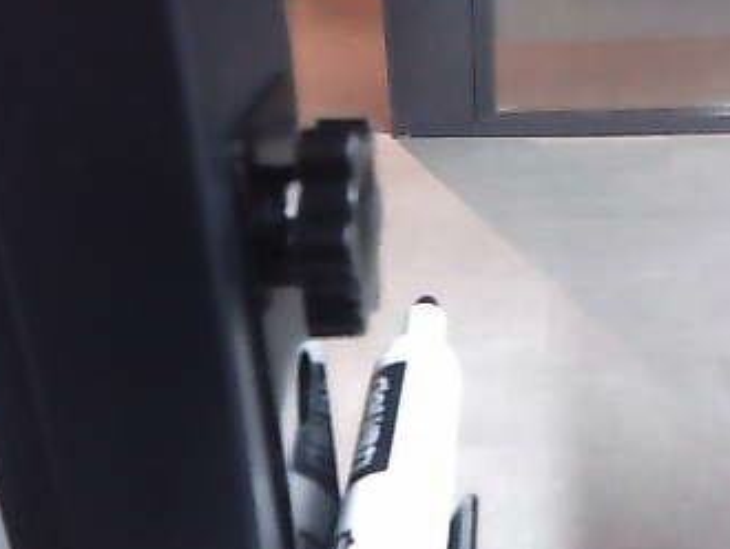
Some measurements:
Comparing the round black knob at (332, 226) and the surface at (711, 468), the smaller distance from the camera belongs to the round black knob at (332, 226).
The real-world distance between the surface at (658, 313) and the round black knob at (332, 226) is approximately 1.90 m.
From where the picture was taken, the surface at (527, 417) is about 1.63 m away.
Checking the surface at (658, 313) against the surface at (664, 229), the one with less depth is the surface at (658, 313).
